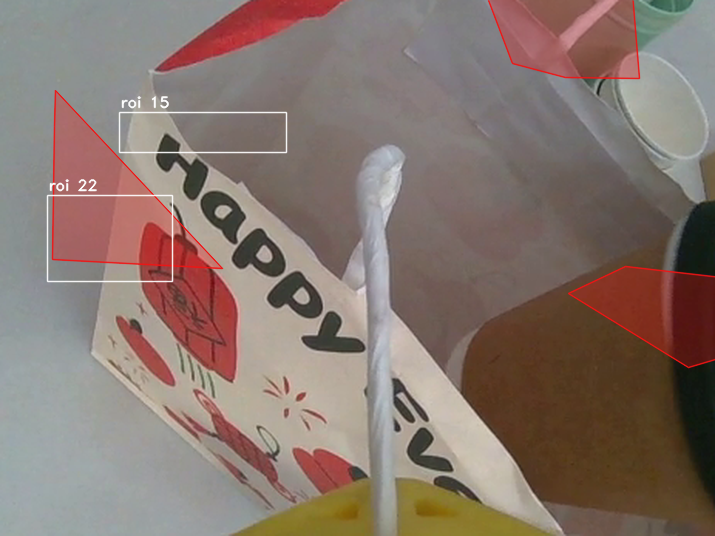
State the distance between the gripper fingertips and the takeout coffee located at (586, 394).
Roughly 88 millimetres

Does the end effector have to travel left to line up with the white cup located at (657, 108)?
No

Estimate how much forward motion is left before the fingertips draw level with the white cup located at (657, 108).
Roughly 373 millimetres

